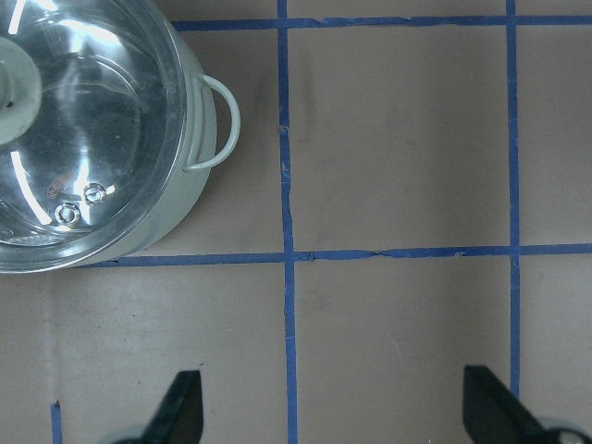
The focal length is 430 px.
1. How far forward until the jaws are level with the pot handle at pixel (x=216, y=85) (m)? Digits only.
0.170
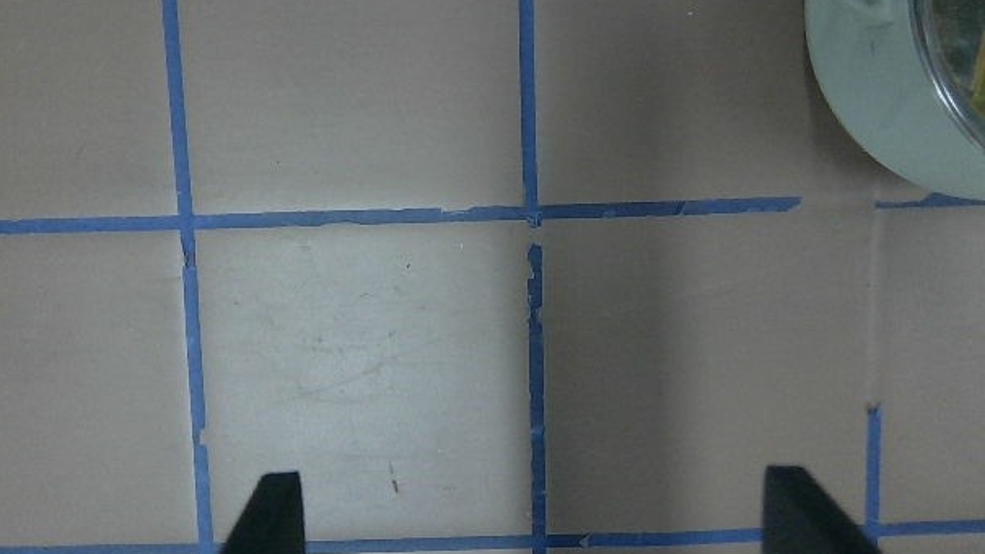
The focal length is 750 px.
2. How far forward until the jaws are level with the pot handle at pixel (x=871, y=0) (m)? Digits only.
0.257
